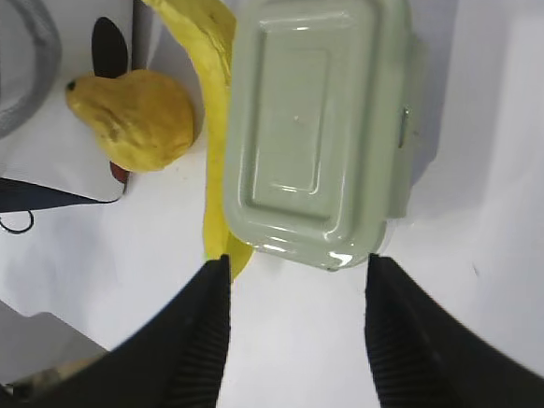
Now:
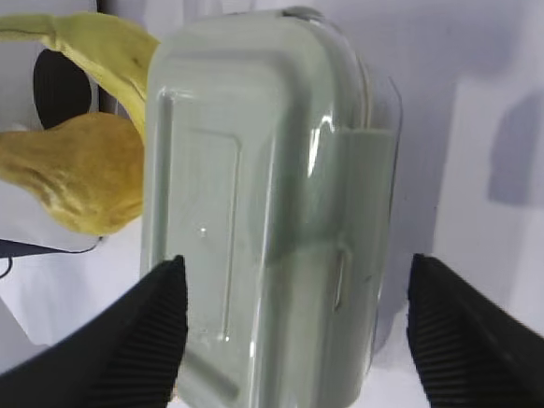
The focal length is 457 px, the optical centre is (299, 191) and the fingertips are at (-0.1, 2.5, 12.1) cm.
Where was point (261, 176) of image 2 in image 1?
[351, 68]
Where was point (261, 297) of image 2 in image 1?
[350, 142]
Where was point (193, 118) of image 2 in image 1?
[286, 42]
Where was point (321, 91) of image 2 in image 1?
[394, 9]
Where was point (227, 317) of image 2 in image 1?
[317, 173]
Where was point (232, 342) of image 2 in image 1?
[322, 186]
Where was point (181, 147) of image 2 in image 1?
[278, 62]
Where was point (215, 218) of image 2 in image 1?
[306, 107]
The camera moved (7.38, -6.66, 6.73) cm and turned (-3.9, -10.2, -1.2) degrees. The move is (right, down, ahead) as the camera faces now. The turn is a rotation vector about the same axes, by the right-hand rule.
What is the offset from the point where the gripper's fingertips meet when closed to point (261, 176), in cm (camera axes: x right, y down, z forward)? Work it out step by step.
Match in image 1: (351, 68)
Lens distortion: small
Corrected for the turn = (351, 68) rotated by (3.9, 10.2, 1.2) degrees = (441, 31)
Parallax in x = 441 - 261 = 180 px
Pixels from centre = 441 - 299 = 142 px
Depth = (focal length * move right - pixels from centre * move ahead) / parallax = (457 * 7.38 - 142 * 6.73) / 180 = (3372.66 - 955.66) / 180 = 2417 / 180 = 13.4 cm
Right of the camera = (x - centre x) * depth / focal length = (261 - 299) * 13.4 / 457 = -1.1 cm
Down from the camera = (y - centre y) * depth / focal length = (176 - 191) * 13.4 / 457 = -0.4 cm
Offset = (right, down, depth) - fingertips = (-1.1, -0.4, 13.4) - (-0.1, 2.5, 12.1) = (-1.0, -2.9, 1.3) cm
Between the fingers? no
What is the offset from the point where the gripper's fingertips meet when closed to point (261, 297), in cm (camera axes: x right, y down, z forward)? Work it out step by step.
Match in image 1: (350, 142)
Lens distortion: small
Corrected for the turn = (350, 142) rotated by (3.9, 10.2, 1.2) degrees = (437, 110)
Parallax in y = 110 - 297 = -187 px
Pixels from centre = 110 - 191 = -81 px
Depth = (focal length * move down - pixels from centre * move ahead) / parallax = (457 * (-6.66) - (-81) * 6.73) / (-187) = (-3043.62 - (-545.13)) / (-187) = -2498.49 / (-187) = 13.4 cm
Right of the camera = (x - centre x) * depth / focal length = (261 - 299) * 13.4 / 457 = -1.1 cm
Down from the camera = (y - centre y) * depth / focal length = (297 - 191) * 13.4 / 457 = 3.1 cm
Offset = (right, down, depth) - fingertips = (-1.1, 3.1, 13.4) - (-0.1, 2.5, 12.1) = (-1.0, 0.6, 1.3) cm
Between the fingers? maybe
